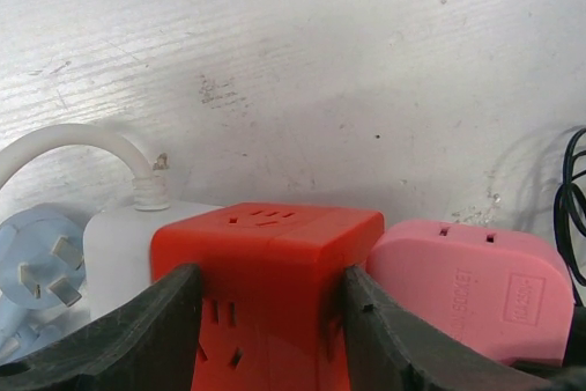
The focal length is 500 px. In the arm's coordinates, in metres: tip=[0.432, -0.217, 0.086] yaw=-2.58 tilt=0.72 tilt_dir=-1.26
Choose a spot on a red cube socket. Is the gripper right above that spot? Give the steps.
Red cube socket: pixel (274, 251)
Going straight down, the gripper lands at: (270, 273)
Offset right in the picture ≈ -0.001 m
Offset up in the picture ≈ 0.010 m
Picture right, in the arm's axes = (cos(yaw), sin(yaw)) = (cos(-2.58), sin(-2.58)) = (-0.846, -0.533)
Picture up, in the arm's axes = (-sin(yaw), cos(yaw)) = (0.533, -0.846)
Move = offset right × picture right + offset up × picture up = -0.001 × (-0.846, -0.533) + 0.010 × (0.533, -0.846) = (0.006, -0.008) m
New position = tip + move = (0.432, -0.217) + (0.006, -0.008) = (0.438, -0.225) m
Length of the move = √(0.006² + (-0.008)²) = 0.010 m
Lined up (within 0.02 m)? 0.010 < 0.02, so yes
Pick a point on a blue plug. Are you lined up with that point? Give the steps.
Blue plug: pixel (32, 257)
Going straight down, the gripper lands at: (270, 273)
Offset right in the picture ≈ -0.080 m
Offset up in the picture ≈ -0.004 m
Picture right, in the arm's axes = (cos(yaw), sin(yaw)) = (cos(-2.58), sin(-2.58)) = (-0.846, -0.533)
Picture up, in the arm's axes = (-sin(yaw), cos(yaw)) = (0.533, -0.846)
Move = offset right × picture right + offset up × picture up = -0.080 × (-0.846, -0.533) + (-0.004) × (0.533, -0.846) = (0.066, 0.046) m
New position = tip + move = (0.432, -0.217) + (0.066, 0.046) = (0.498, -0.171) m
Length of the move = √(0.066² + 0.046²) = 0.080 m
Lined up (within 0.02 m)? 0.080 ≥ 0.02, so no
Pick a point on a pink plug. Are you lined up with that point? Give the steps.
Pink plug: pixel (479, 279)
Going straight down, the gripper lands at: (270, 273)
Offset right in the picture ≈ 0.057 m
Offset up in the picture ≈ 0.001 m
Picture right, in the arm's axes = (cos(yaw), sin(yaw)) = (cos(-2.58), sin(-2.58)) = (-0.846, -0.533)
Picture up, in the arm's axes = (-sin(yaw), cos(yaw)) = (0.533, -0.846)
Move = offset right × picture right + offset up × picture up = 0.057 × (-0.846, -0.533) + 0.001 × (0.533, -0.846) = (-0.048, -0.031) m
New position = tip + move = (0.432, -0.217) + (-0.048, -0.031) = (0.384, -0.248) m
Length of the move = √((-0.048)² + (-0.031)²) = 0.057 m
Lined up (within 0.02 m)? 0.057 ≥ 0.02, so no
